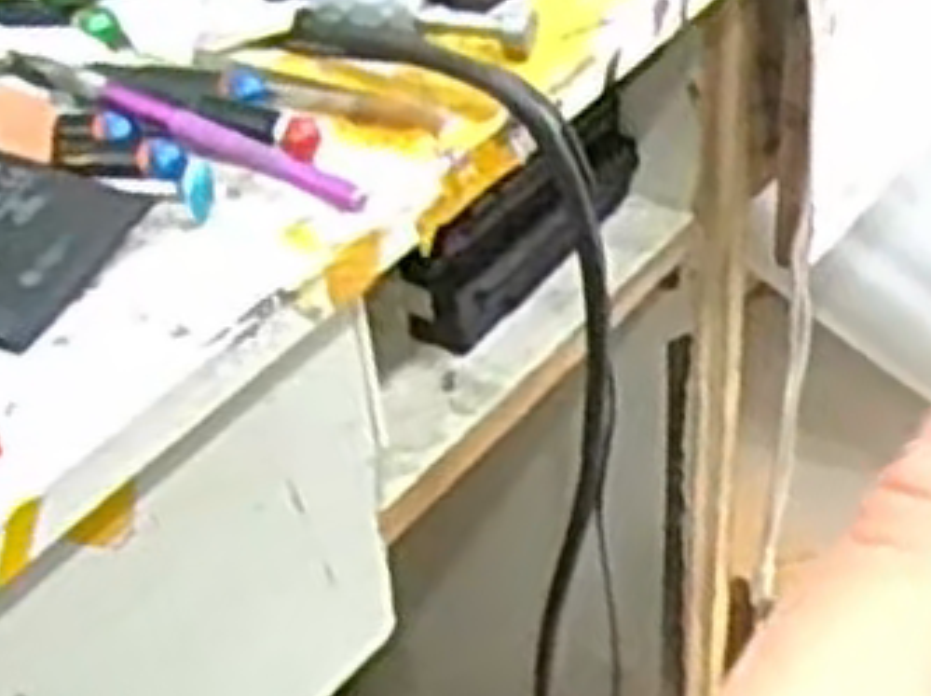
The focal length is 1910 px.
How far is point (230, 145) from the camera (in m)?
0.574
